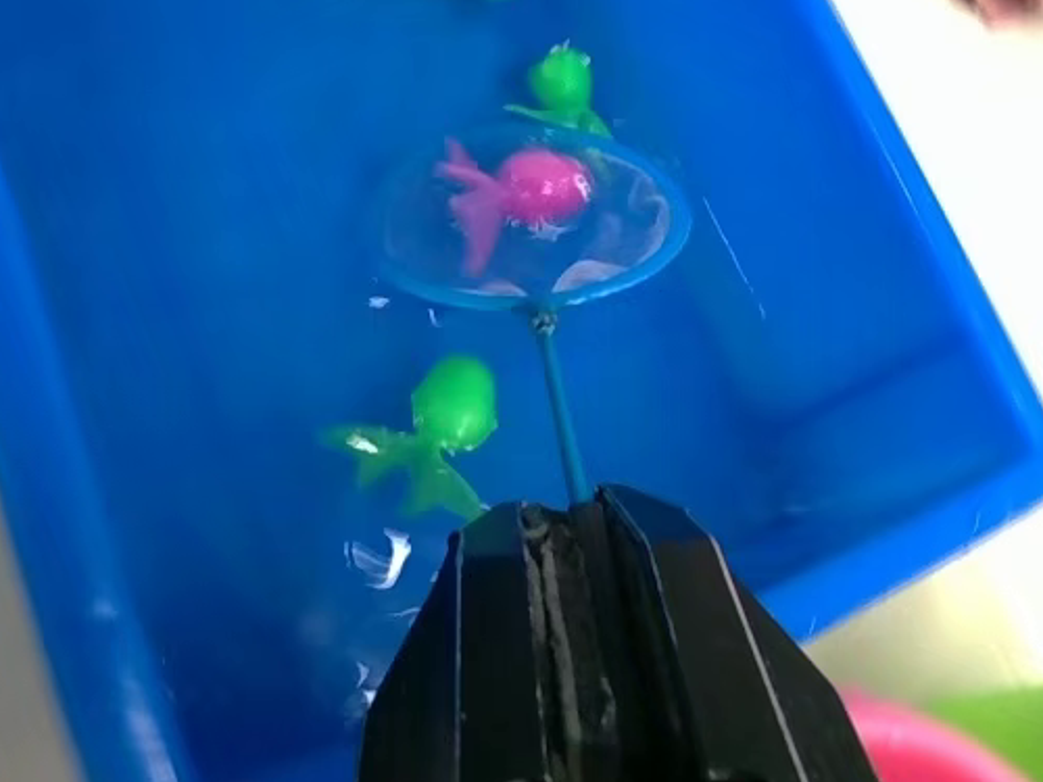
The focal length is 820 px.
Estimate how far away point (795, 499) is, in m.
0.234
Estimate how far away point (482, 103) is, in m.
0.227
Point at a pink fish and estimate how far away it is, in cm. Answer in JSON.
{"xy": [541, 186], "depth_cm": 20.4}
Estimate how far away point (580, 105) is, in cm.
23.4
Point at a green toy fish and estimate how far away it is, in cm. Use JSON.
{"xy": [453, 403], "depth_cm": 18.2}
